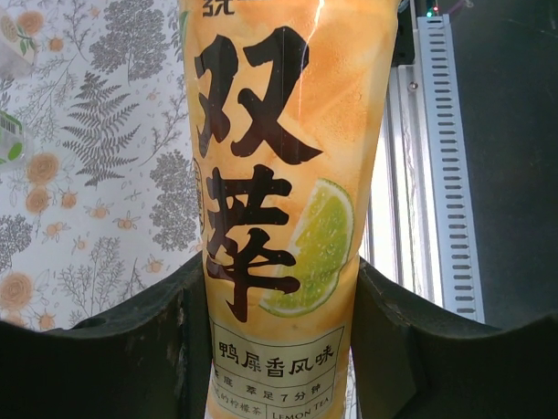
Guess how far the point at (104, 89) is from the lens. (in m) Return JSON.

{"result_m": 0.454}

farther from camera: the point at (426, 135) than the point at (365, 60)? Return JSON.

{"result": true}

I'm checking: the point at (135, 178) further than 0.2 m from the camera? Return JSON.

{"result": true}

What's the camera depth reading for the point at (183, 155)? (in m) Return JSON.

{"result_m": 0.427}

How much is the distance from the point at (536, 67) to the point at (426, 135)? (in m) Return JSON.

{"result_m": 0.164}

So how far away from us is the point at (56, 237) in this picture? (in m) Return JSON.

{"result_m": 0.411}

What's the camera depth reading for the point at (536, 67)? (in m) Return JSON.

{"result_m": 0.430}

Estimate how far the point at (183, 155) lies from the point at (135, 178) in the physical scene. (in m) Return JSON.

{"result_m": 0.062}

